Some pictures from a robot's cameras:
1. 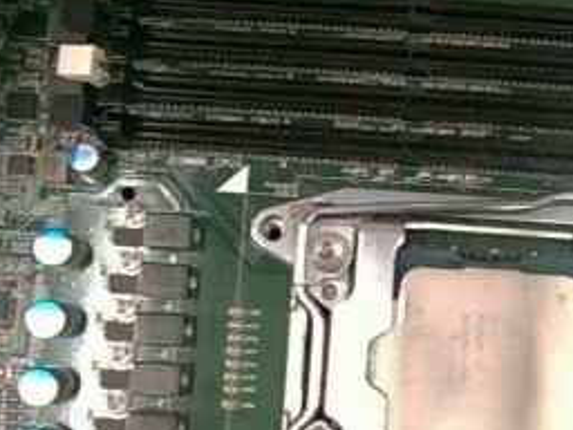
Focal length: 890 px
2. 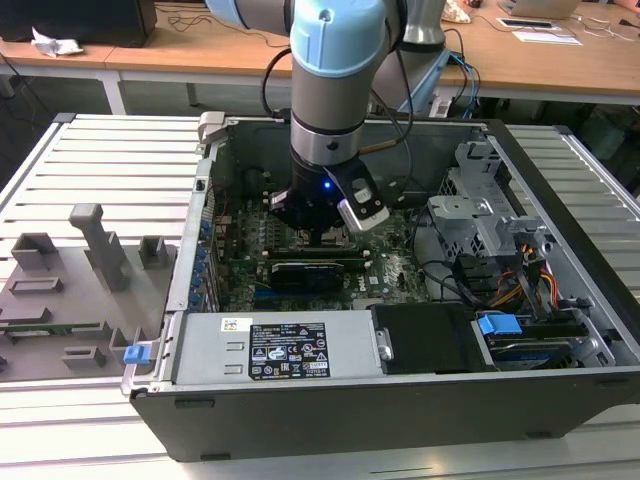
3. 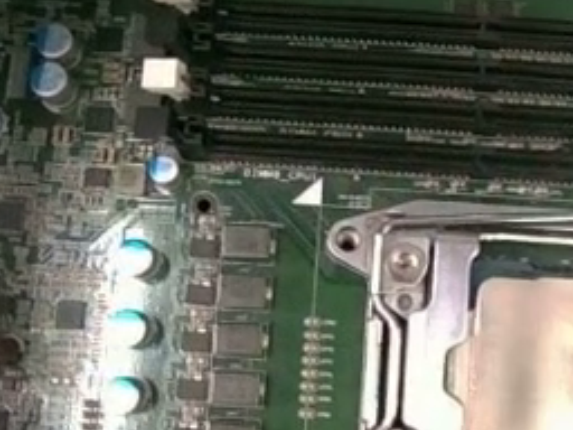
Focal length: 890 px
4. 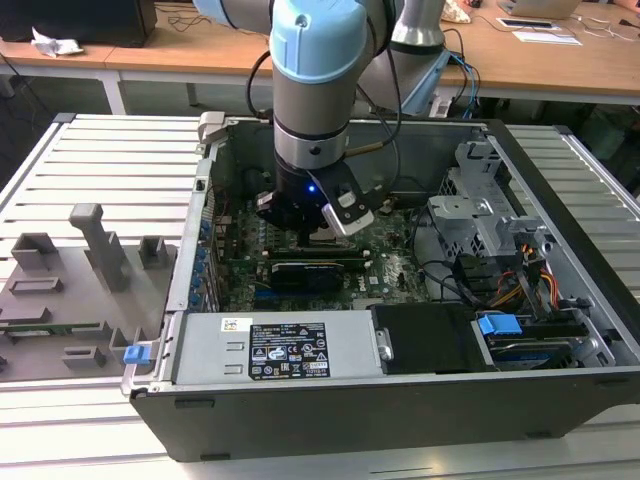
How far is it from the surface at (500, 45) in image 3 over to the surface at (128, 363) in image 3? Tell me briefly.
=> Roughly 4.2 in.
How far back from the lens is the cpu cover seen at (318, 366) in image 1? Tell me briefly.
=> Roughly 7.2 in from the viewpoint.
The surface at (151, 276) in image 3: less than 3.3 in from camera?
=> no
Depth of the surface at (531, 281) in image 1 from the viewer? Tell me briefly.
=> It's roughly 7.1 in from the lens.
